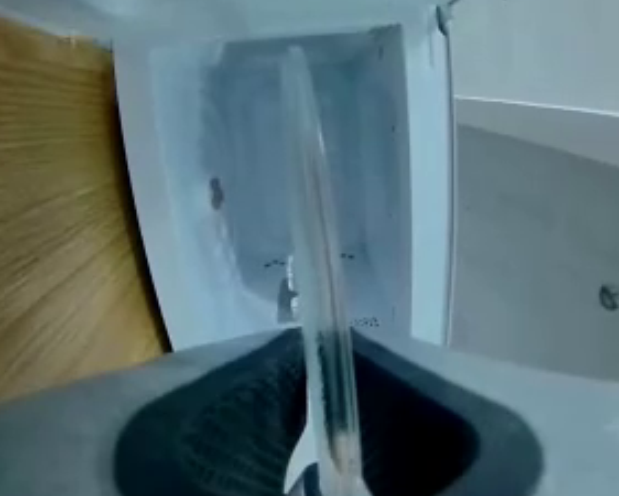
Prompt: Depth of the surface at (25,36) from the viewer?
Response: The camera is 12.8 cm from the surface at (25,36).

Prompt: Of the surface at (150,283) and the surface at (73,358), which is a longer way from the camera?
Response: The surface at (150,283), it's more distant.

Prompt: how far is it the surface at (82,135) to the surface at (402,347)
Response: About 23.0 cm, straight-line.

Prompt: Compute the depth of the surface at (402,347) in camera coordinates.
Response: The camera is 9.7 cm from the surface at (402,347).

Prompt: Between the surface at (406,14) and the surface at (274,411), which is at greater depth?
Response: Looks like the surface at (406,14).

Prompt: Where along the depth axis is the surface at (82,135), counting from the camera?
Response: 19.4 cm.

